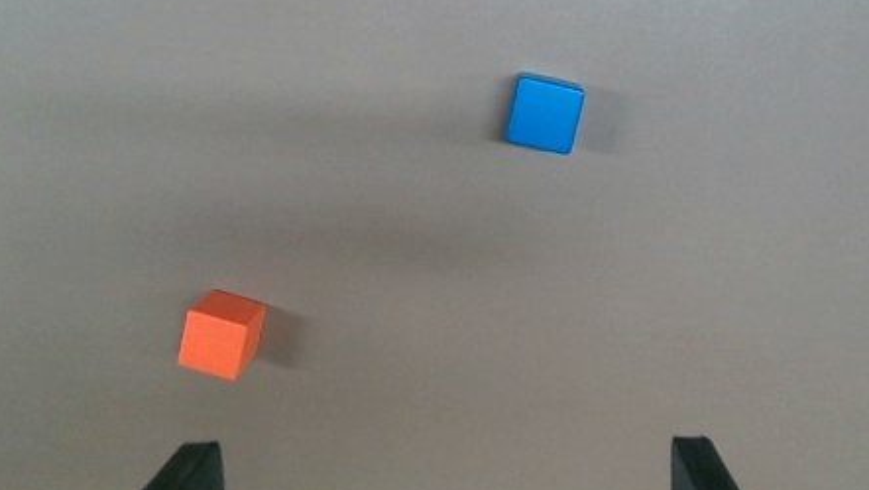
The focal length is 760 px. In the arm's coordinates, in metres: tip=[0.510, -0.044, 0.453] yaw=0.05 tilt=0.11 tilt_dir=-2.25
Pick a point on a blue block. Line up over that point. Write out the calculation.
Blue block: pixel (543, 122)
Where the gripper would land: (518, 146)
Offset right in the picture ≈ 0.019 m
Offset up in the picture ≈ 0.018 m
Picture right, in the arm's axes = (cos(yaw), sin(yaw)) = (cos(0.05), sin(0.05)) = (0.999, 0.050)
Picture up, in the arm's axes = (-sin(yaw), cos(yaw)) = (-0.050, 0.999)
Move = offset right × picture right + offset up × picture up = 0.019 × (0.999, 0.050) + 0.018 × (-0.050, 0.999) = (0.018, 0.019) m
New position = tip + move = (0.510, -0.044) + (0.018, 0.019) = (0.528, -0.025) m
Length of the move = √(0.018² + 0.019²) = 0.026 m
Lined up to begin with (within 0.02 m)? 0.026 ≥ 0.02, so no
